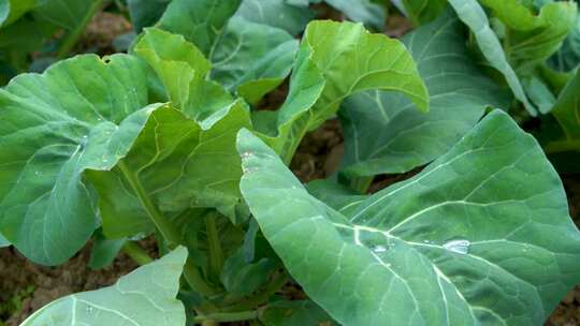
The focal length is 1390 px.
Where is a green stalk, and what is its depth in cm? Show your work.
Pixel: (165, 231)
Opposite edges: (120, 161), (207, 295)
Size in the image = sqrt((207 - 120)**2 + (295 - 161)**2) = 160 px
Physical size ~ 15.0 cm
Depth = focal length * physical size / size in the image = 1390 * 15.0 / 160 = 130.3 cm
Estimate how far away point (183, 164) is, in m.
1.243
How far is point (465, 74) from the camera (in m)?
1.454
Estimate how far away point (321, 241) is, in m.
1.117
